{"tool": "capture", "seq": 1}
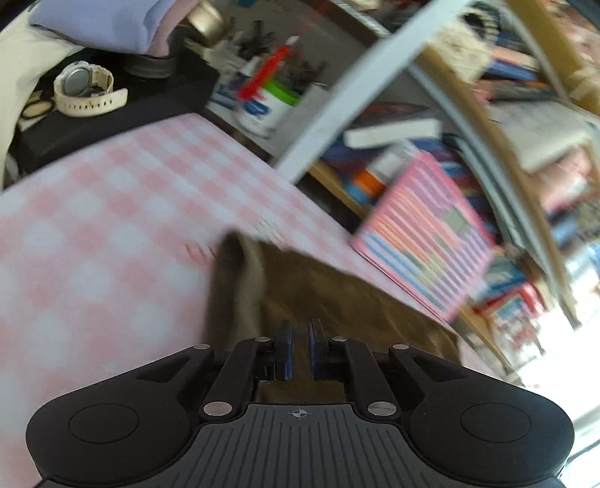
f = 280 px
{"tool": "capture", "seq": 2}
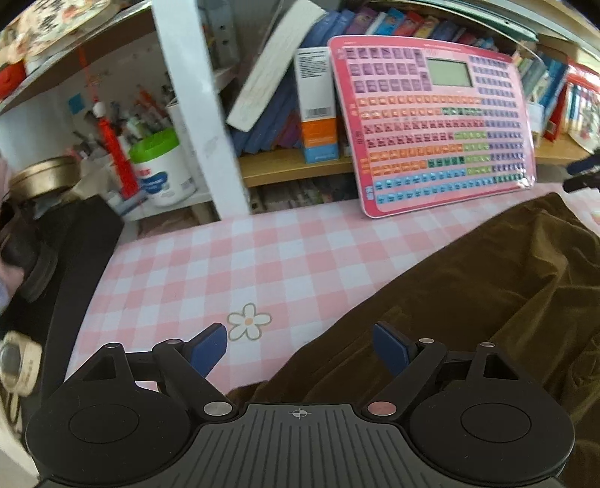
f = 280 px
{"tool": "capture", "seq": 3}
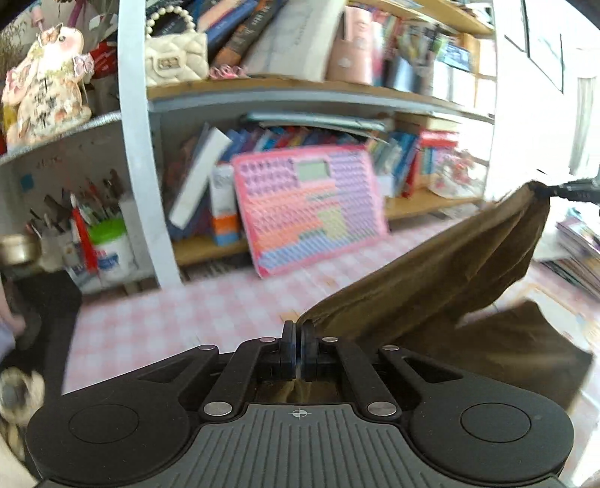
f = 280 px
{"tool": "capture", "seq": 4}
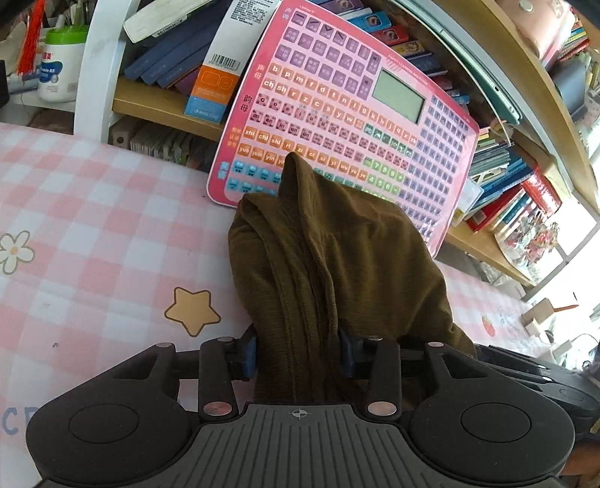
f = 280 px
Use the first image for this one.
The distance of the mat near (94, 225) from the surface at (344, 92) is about 36.0cm.
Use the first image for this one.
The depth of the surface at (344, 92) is 35.5cm.
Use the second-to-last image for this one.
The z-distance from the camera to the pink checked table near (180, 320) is 38.5cm.
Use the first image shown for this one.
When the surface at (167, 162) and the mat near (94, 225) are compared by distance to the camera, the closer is the mat near (94, 225).
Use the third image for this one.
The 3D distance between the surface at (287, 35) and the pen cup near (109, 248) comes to 48.0cm.
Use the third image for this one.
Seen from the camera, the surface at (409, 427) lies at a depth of 5.2cm.
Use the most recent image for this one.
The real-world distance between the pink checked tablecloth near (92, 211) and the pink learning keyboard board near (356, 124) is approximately 24.4cm.
